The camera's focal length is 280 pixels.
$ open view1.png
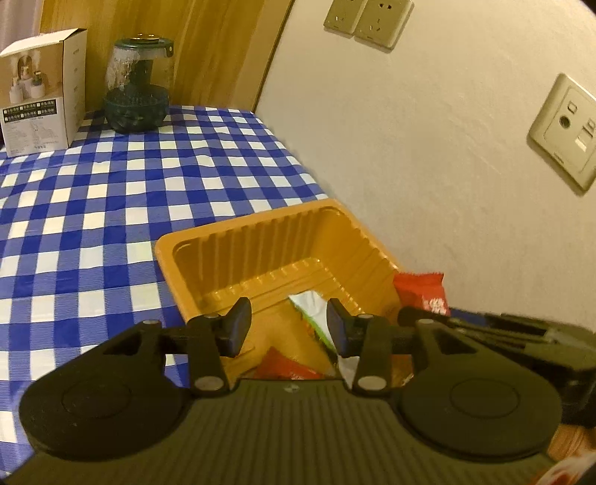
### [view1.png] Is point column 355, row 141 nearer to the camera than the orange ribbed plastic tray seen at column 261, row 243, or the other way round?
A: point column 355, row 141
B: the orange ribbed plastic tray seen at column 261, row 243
B: the orange ribbed plastic tray seen at column 261, row 243

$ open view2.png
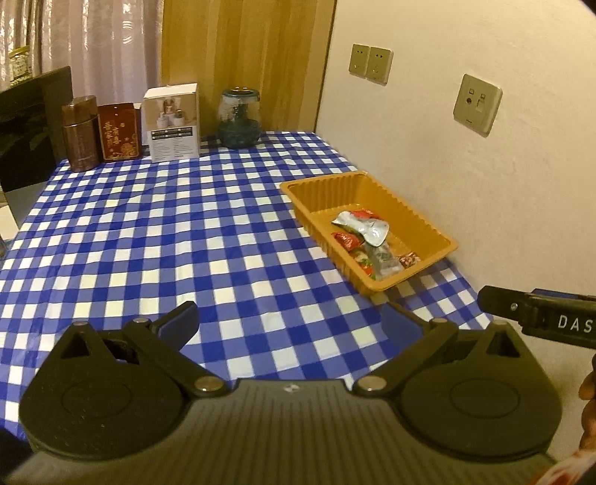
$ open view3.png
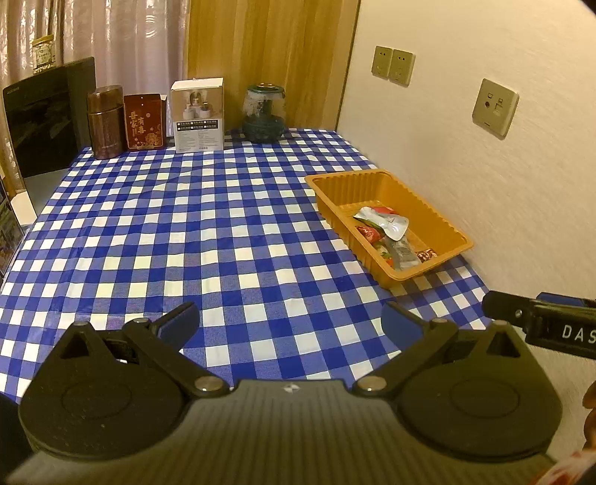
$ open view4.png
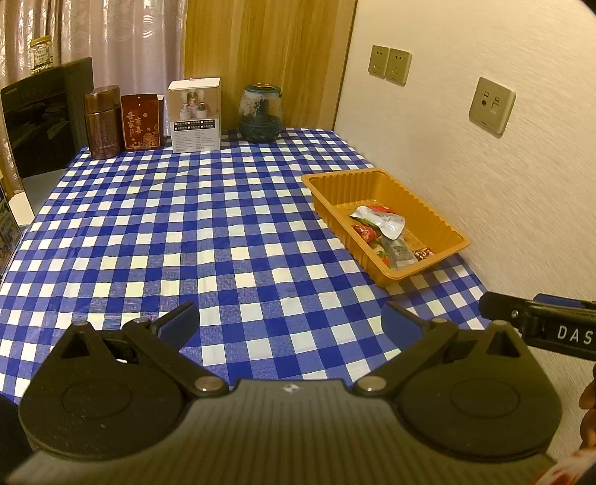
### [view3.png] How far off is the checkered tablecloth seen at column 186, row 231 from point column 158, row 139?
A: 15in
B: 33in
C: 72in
A: 15in

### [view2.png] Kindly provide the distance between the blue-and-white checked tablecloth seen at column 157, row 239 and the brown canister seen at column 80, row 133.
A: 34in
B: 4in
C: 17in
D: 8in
C: 17in

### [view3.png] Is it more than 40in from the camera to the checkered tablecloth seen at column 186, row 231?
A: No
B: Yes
A: No

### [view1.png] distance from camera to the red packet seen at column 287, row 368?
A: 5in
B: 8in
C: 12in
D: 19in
B: 8in

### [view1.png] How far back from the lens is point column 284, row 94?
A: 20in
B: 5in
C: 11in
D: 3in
A: 20in

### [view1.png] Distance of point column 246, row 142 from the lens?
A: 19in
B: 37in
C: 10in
A: 19in

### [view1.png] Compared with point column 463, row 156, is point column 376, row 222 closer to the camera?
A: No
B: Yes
A: No

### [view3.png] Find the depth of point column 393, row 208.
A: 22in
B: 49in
A: 22in

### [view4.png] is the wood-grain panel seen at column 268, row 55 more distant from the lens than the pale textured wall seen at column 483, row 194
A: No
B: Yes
B: Yes

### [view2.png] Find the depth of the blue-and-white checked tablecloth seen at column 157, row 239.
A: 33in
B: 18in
B: 18in

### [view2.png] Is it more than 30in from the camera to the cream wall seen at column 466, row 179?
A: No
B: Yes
A: No

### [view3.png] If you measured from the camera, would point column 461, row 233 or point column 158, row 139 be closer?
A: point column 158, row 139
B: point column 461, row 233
B: point column 461, row 233

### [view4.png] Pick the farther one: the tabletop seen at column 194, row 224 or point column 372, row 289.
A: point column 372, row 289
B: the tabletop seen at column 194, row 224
B: the tabletop seen at column 194, row 224

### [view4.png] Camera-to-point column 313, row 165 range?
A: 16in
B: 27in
B: 27in

